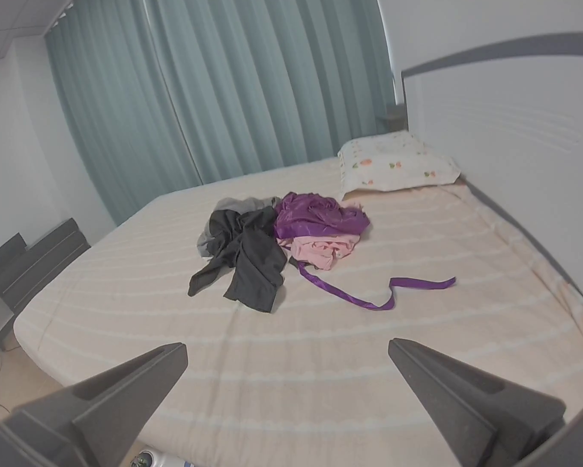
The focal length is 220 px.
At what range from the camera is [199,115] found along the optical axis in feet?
5.23

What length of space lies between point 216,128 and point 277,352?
5.795 feet

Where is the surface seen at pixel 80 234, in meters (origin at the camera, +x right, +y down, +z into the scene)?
(-2.488, 0.010, 1.967)

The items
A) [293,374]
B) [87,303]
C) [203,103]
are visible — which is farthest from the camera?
[203,103]

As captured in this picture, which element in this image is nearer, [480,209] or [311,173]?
[480,209]

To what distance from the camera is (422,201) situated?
0.65 meters

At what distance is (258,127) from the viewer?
159.7 centimetres

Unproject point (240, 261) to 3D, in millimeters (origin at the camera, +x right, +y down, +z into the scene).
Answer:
(-128, 70, 548)

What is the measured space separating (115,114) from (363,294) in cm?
257.7

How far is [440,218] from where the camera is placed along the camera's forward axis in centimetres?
55.3

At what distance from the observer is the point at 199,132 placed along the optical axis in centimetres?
166.9

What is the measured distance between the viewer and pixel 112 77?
4.719ft

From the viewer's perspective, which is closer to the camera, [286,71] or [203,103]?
[286,71]

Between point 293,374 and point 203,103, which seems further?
point 203,103

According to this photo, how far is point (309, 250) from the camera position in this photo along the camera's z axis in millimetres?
525

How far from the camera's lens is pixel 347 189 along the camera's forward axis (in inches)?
30.34

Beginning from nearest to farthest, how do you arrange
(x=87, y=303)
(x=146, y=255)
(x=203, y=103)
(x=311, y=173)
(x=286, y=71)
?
1. (x=87, y=303)
2. (x=146, y=255)
3. (x=311, y=173)
4. (x=286, y=71)
5. (x=203, y=103)

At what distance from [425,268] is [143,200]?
8.572 feet

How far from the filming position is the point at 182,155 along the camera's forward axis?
1.80 m

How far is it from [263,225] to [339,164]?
0.77 m

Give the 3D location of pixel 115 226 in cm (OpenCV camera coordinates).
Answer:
(-234.3, -10.1, 244.1)

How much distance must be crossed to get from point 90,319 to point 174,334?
38.7 centimetres

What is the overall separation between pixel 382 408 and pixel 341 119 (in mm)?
1678
